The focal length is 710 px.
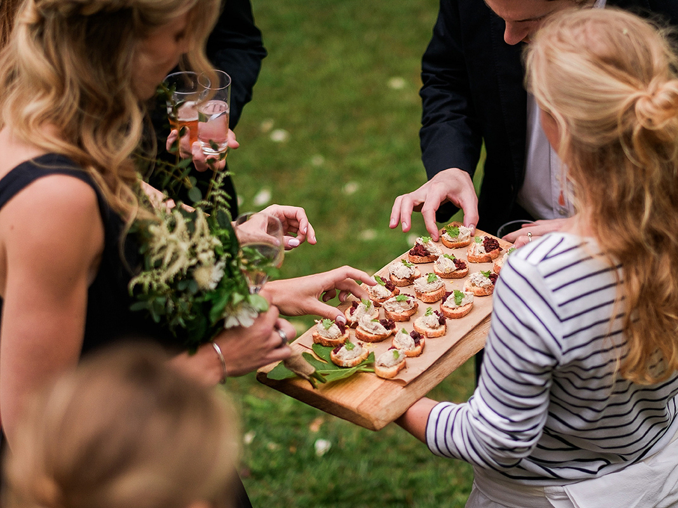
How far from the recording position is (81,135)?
1800 millimetres

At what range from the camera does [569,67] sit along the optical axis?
1671mm

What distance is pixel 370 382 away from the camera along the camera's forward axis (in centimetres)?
241

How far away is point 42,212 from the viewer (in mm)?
1639

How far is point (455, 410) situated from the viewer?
2.11 meters

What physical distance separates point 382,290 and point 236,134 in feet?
14.7

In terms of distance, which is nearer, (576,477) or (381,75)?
(576,477)

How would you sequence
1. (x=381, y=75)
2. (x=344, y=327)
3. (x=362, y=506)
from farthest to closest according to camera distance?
(x=381, y=75) > (x=362, y=506) > (x=344, y=327)

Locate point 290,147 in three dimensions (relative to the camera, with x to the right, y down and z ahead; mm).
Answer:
(-461, -1022, 6802)

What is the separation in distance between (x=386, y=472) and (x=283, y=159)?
349 cm

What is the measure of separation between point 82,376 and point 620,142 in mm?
1272

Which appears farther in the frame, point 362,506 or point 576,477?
point 362,506

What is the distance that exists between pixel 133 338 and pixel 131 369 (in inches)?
27.8

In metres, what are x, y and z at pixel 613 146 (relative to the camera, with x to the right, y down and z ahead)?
(0.64, -0.25, 1.66)

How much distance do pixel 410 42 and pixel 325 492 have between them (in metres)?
5.81

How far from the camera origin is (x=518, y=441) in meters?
1.86

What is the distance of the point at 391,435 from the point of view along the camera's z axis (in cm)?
422

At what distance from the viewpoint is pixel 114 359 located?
1.35 m

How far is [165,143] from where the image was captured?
10.5 feet

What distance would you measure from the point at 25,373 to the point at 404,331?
1.34 m

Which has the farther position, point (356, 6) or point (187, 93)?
point (356, 6)

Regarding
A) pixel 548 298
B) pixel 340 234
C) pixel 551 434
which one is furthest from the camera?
pixel 340 234

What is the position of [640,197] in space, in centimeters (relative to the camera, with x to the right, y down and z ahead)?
(71, -13, 169)
